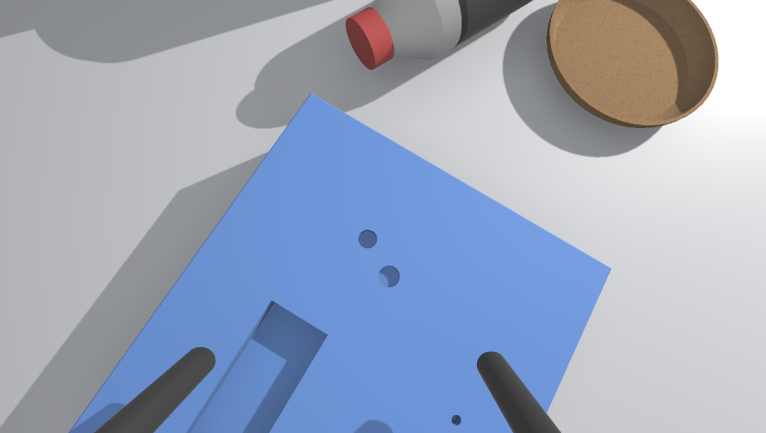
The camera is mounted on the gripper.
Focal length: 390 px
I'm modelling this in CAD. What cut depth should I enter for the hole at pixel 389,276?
0.3 centimetres
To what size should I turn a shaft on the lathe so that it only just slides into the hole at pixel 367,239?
0.9 centimetres
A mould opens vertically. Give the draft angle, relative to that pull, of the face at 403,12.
55°
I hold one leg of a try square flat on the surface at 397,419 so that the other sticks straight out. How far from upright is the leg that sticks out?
0°
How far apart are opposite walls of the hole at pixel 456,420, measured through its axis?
0.4 centimetres
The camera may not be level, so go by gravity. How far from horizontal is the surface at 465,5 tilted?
49°
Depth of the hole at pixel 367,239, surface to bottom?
0.4 centimetres
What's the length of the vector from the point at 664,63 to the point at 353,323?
26.4 centimetres
